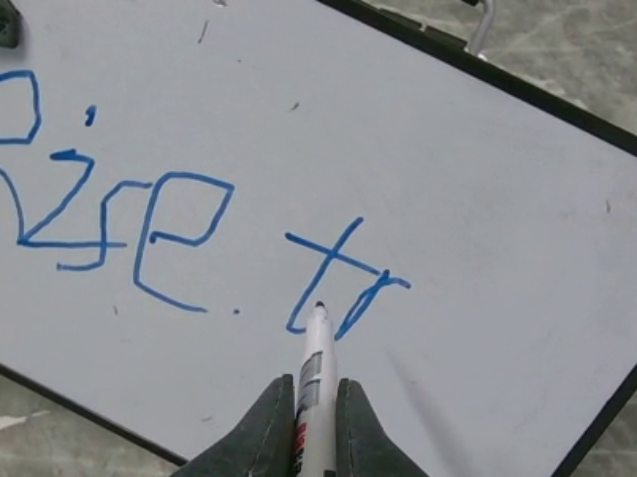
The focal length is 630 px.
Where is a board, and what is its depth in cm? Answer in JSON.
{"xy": [211, 148], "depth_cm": 23.6}
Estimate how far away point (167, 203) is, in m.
0.25
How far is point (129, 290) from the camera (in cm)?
26.3
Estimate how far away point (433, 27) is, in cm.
36.5
